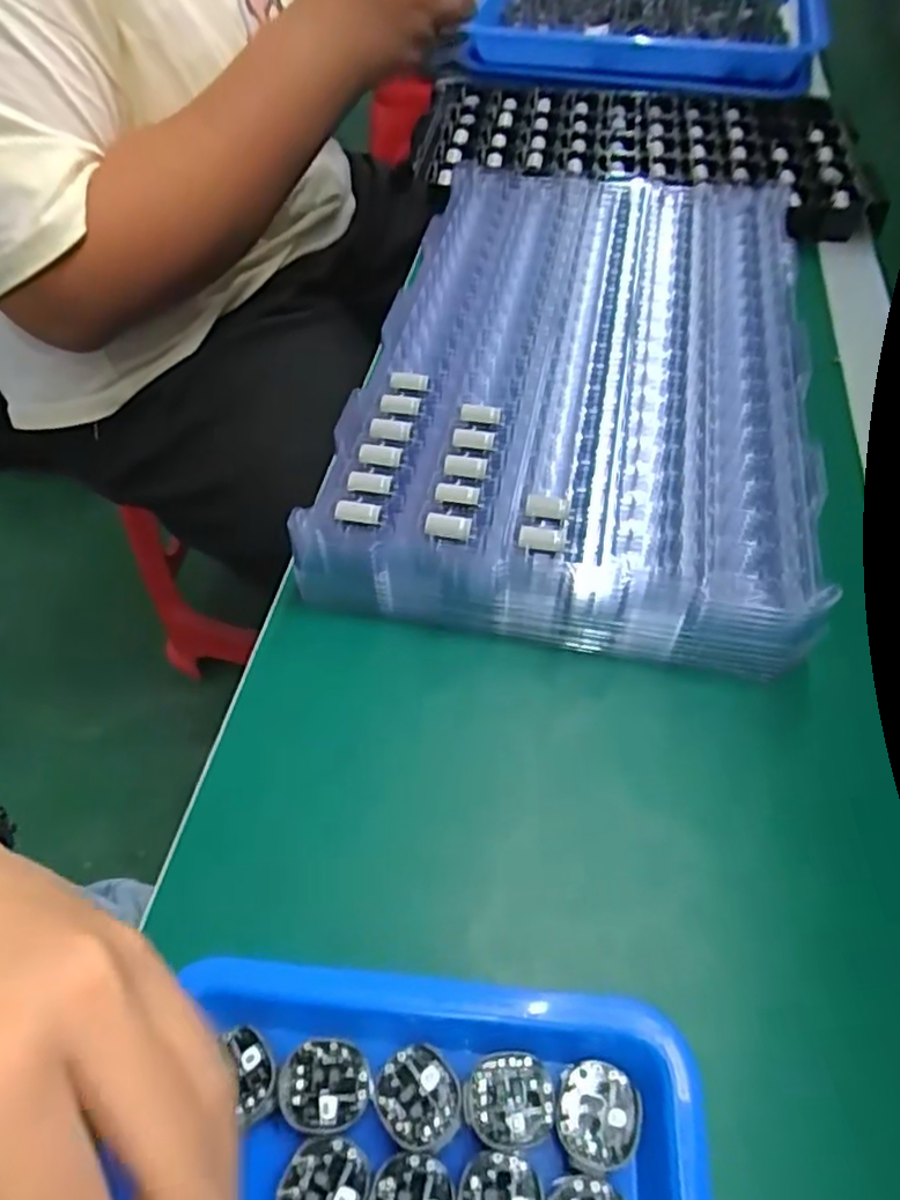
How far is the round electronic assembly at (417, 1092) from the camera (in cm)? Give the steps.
Edges: (417, 1044), (417, 1151)
True size ~ 3.4 cm
Apparent size = 1151 - 1044 = 107 px
Focal length ~ 730 px
Distance from the camera = focal length * true size / apparent size = 730 * 3.4 / 107 = 23.2 cm
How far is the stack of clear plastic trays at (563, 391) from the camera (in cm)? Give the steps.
Edges: (293, 515), (820, 515)
True size ~ 30.8 cm
Apparent size = 820 - 293 = 527 px
Distance from the camera = focal length * true size / apparent size = 730 * 30.8 / 527 = 42.7 cm
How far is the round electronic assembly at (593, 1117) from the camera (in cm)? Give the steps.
Edges: (598, 1060), (598, 1175)
True size ~ 3.5 cm
Apparent size = 1175 - 1060 = 115 px
Distance from the camera = focal length * true size / apparent size = 730 * 3.5 / 115 = 22.2 cm
